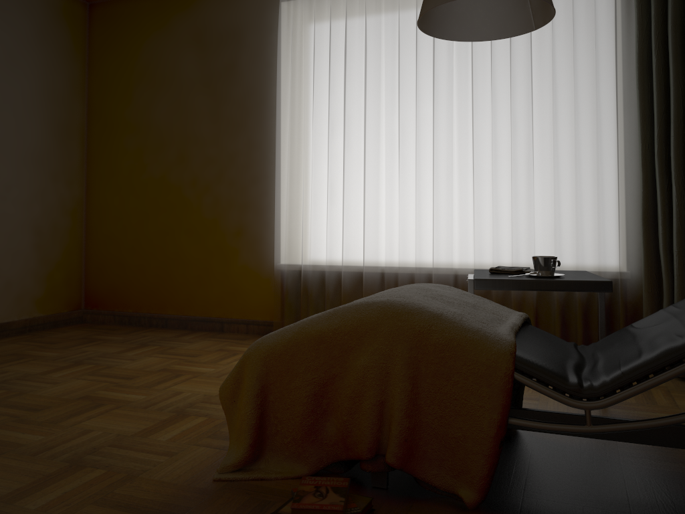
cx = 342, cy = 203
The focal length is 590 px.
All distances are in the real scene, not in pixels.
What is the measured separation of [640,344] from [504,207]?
5.79ft

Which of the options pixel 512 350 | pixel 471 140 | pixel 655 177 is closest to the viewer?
pixel 512 350

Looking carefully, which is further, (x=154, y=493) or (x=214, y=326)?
(x=214, y=326)

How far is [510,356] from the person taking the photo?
1527mm

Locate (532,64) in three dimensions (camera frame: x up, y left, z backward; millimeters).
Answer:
(776, -1057, -3294)

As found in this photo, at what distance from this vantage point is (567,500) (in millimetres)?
1546

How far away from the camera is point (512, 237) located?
3288 mm

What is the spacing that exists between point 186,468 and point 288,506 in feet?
1.57

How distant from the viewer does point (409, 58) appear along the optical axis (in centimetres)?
357

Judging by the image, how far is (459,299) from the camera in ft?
6.27

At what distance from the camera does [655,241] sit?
9.72ft

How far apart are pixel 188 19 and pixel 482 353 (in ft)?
11.6

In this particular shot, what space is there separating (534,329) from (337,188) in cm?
194

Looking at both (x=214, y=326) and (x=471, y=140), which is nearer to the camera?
(x=471, y=140)

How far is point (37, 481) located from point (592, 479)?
5.15ft

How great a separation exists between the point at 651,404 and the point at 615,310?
813 mm

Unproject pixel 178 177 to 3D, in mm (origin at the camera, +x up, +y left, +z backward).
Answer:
(192, 1179, -4241)

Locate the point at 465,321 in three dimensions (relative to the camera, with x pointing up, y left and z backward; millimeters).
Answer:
(-324, -339, -1624)

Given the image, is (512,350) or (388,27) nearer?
(512,350)

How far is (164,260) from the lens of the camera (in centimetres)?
426

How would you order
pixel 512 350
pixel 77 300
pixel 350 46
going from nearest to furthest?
1. pixel 512 350
2. pixel 350 46
3. pixel 77 300

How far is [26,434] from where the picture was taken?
6.73 ft

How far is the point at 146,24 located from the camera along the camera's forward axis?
14.4ft
